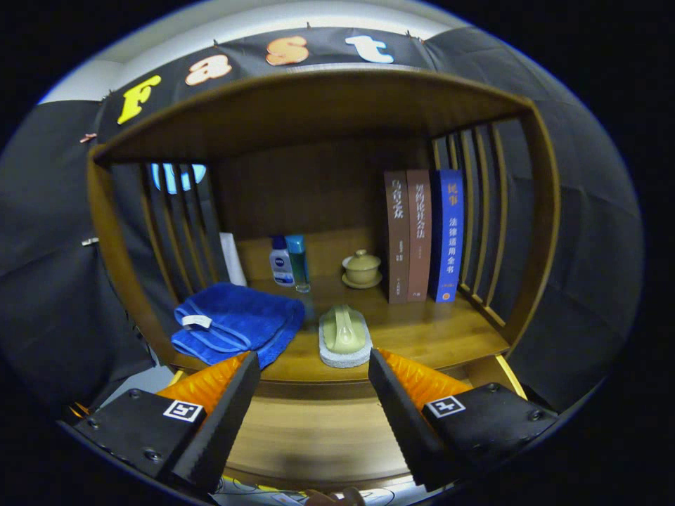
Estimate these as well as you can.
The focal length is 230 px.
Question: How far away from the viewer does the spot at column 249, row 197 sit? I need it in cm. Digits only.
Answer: 50.8

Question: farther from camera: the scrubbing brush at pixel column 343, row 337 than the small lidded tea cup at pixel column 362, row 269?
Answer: no

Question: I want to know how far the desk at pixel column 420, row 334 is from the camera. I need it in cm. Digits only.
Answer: 32.0

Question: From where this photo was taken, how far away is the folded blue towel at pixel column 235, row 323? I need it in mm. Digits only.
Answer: 290

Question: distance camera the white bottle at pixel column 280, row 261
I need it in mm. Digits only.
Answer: 507

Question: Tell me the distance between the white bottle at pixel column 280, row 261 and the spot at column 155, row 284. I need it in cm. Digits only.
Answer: 89.3

